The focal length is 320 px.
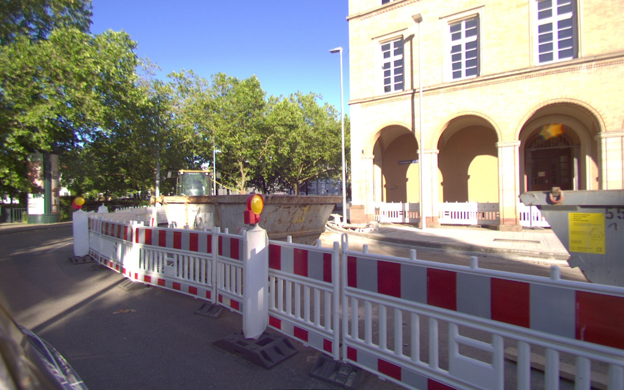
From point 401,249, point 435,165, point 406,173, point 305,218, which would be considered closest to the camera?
point 305,218

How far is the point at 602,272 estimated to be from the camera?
7.23 meters

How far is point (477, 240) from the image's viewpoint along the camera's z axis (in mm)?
10528

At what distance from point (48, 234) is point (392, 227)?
1534cm

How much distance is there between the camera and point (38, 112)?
49.5 ft

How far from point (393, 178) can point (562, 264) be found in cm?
1057

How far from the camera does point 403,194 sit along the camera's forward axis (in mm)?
17904

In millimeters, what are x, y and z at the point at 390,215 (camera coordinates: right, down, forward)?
(4102, 1044, 15995)

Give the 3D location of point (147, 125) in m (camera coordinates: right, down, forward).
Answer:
(-11.64, -4.82, 23.61)

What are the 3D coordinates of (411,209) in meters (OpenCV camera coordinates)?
(4.98, 0.74, 15.49)

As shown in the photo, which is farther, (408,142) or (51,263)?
(408,142)

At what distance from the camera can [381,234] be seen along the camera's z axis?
1282 centimetres

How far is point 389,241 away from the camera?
37.6ft

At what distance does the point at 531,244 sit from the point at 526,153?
730 cm

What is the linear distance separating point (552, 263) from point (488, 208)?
5.95m

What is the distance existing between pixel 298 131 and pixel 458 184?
21884 millimetres

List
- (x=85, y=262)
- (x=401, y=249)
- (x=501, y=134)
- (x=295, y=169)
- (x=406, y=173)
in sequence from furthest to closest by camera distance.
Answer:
(x=295, y=169)
(x=406, y=173)
(x=501, y=134)
(x=401, y=249)
(x=85, y=262)

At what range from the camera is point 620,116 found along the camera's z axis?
35.2 feet

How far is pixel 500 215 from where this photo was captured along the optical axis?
504 inches

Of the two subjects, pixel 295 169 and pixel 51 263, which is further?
pixel 295 169

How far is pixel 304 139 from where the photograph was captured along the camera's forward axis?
43.8 m

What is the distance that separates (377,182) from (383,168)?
2.87 ft

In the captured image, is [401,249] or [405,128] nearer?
[401,249]
